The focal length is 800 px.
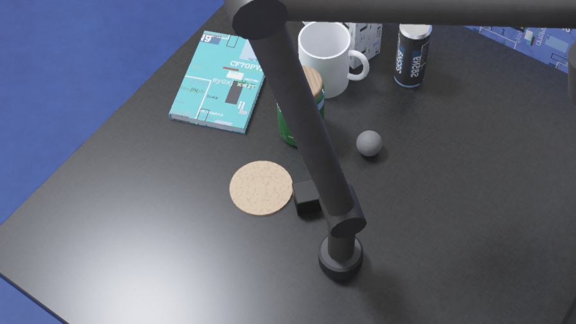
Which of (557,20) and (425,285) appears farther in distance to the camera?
(425,285)

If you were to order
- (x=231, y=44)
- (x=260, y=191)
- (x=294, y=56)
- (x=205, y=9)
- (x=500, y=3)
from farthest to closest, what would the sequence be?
1. (x=205, y=9)
2. (x=231, y=44)
3. (x=260, y=191)
4. (x=500, y=3)
5. (x=294, y=56)

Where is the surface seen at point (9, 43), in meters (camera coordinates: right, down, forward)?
(-0.965, -0.412, 2.780)

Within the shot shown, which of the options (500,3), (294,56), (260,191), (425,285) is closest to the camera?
(294,56)

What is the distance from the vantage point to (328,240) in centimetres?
116.5

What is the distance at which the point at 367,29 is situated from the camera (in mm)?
1382

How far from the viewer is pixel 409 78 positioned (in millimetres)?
1391

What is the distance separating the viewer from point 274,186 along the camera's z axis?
1.309m

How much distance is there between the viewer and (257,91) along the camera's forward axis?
1.415 metres

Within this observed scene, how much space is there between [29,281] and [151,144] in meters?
0.302

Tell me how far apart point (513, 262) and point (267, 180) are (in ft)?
1.337

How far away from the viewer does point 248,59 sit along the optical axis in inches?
56.99

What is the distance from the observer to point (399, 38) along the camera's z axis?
1.335 meters

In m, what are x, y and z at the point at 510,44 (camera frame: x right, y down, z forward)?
(0.470, -0.249, 1.688)

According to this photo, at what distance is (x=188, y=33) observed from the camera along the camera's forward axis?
2.774m

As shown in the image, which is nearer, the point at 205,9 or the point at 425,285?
the point at 425,285

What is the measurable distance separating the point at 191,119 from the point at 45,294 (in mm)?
379

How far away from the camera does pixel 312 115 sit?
878 mm

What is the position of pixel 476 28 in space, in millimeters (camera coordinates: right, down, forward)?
(403, -286, 1717)

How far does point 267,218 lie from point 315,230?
80 mm

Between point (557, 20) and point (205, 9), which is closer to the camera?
point (557, 20)

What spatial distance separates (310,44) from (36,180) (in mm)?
1357

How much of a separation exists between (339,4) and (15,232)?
765 mm
